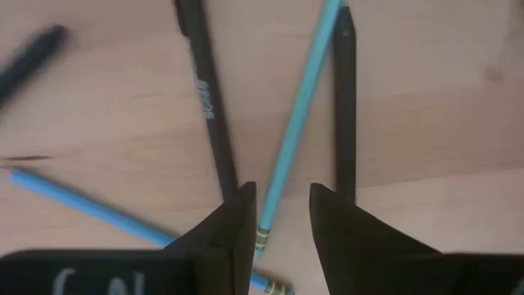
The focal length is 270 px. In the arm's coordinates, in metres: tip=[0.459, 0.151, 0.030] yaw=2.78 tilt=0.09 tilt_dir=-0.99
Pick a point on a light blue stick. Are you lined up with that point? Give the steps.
Light blue stick: pixel (20, 177)
Where the gripper would land: (284, 161)
Offset right in the picture ≈ -0.150 m
Offset up in the picture ≈ -0.012 m
Picture right, in the arm's axes = (cos(yaw), sin(yaw)) = (cos(2.78), sin(2.78)) = (-0.935, 0.354)
Picture up, in the arm's axes = (-sin(yaw), cos(yaw)) = (-0.354, -0.935)
Move = offset right × picture right + offset up × picture up = -0.150 × (-0.935, 0.354) + (-0.012) × (-0.354, -0.935) = (0.144, -0.042) m
New position = tip + move = (0.459, 0.151) + (0.144, -0.042) = (0.603, 0.109) m
Distance to move = √(0.144² + (-0.042)²) = 0.150 m
Lined up (within 0.02 m)? 0.150 ≥ 0.02, so no
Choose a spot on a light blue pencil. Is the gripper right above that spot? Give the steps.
Light blue pencil: pixel (300, 115)
Where the gripper would land: (284, 161)
Offset right in the picture ≈ 0.008 m
Offset up in the picture ≈ 0.024 m
Picture right, in the arm's axes = (cos(yaw), sin(yaw)) = (cos(2.78), sin(2.78)) = (-0.935, 0.354)
Picture up, in the arm's axes = (-sin(yaw), cos(yaw)) = (-0.354, -0.935)
Move = offset right × picture right + offset up × picture up = 0.008 × (-0.935, 0.354) + 0.024 × (-0.354, -0.935) = (-0.016, -0.020) m
New position = tip + move = (0.459, 0.151) + (-0.016, -0.020) = (0.443, 0.131) m
Distance to move = √((-0.016)² + (-0.020)²) = 0.026 m
Lined up (within 0.02 m)? 0.026 ≥ 0.02, so no
